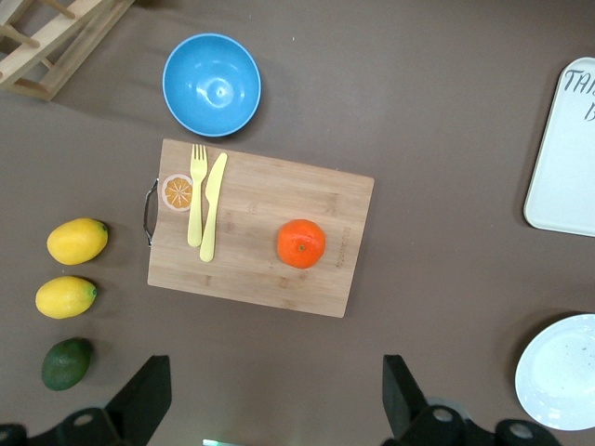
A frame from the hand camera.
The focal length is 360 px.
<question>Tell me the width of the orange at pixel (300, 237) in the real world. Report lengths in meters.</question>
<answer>Looks like 0.070 m.</answer>
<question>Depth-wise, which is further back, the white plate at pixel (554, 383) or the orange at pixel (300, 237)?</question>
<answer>The white plate, it's more distant.</answer>
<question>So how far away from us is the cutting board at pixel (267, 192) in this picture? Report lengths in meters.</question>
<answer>Estimated at 0.566 m.</answer>
